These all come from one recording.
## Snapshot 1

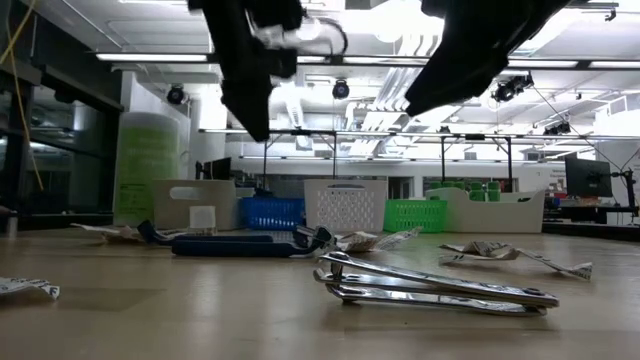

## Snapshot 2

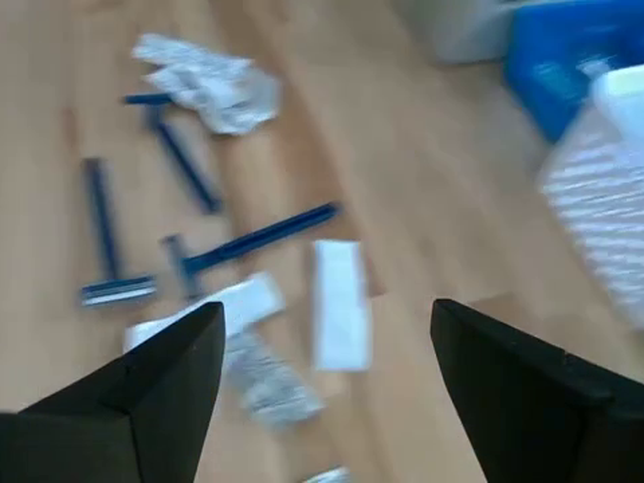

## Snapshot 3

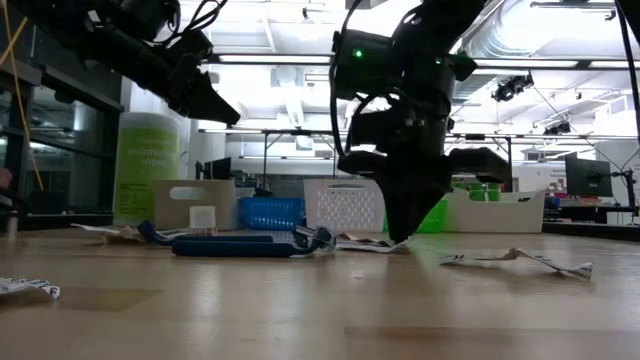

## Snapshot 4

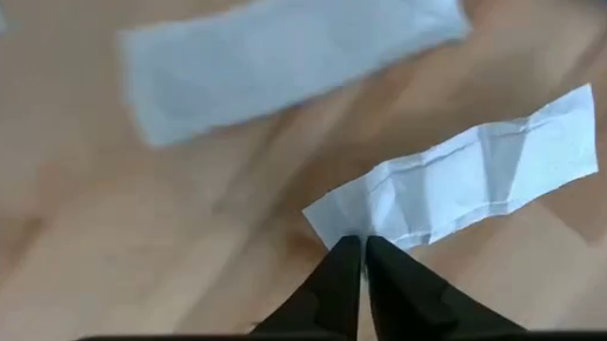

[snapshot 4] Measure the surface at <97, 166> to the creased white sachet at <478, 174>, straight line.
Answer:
About 3.7 inches, straight-line.
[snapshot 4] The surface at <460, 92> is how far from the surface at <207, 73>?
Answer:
Looks like 2.3 inches.
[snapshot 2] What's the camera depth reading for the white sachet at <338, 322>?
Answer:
10.1 inches from the camera.
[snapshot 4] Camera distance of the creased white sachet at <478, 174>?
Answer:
That's 3.8 inches.
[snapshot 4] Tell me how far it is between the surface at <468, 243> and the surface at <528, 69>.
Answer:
About 1.8 inches.
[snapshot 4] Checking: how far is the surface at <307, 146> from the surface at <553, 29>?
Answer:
approx 2.6 inches
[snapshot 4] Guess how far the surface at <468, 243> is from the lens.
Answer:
3.8 inches from the camera.
